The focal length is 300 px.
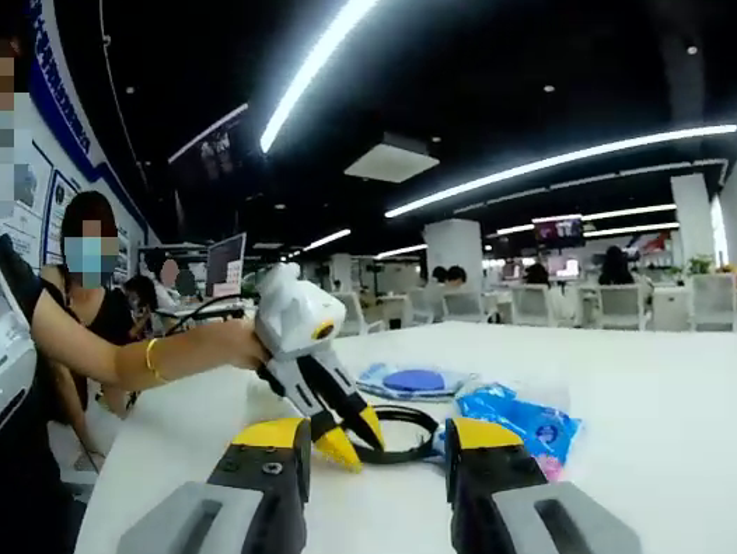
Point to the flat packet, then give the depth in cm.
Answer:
(415, 382), 47.7 cm

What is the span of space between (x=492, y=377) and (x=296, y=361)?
372mm

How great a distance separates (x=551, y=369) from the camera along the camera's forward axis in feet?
1.57

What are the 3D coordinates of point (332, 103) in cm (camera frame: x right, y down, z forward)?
(-37.5, -182.0, 272.7)

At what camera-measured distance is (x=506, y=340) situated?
31.78 inches

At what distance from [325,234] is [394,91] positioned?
3.59 meters

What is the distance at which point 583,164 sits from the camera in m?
3.69

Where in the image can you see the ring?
(412, 441)

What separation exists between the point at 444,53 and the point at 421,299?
120.09 inches

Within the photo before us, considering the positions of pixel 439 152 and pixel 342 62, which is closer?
pixel 342 62

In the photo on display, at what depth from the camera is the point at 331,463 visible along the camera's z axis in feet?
0.84

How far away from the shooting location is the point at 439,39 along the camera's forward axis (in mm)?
1781

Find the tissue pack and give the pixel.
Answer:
(520, 424)

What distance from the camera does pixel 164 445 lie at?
253mm

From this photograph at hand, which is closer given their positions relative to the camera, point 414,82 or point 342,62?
point 342,62

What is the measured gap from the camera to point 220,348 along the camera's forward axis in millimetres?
294

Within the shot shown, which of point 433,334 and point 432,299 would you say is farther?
point 432,299

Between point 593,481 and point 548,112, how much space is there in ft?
11.97

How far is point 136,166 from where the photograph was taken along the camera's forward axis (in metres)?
3.17

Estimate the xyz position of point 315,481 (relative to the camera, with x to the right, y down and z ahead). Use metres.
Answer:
(-0.049, 0.187, 0.224)
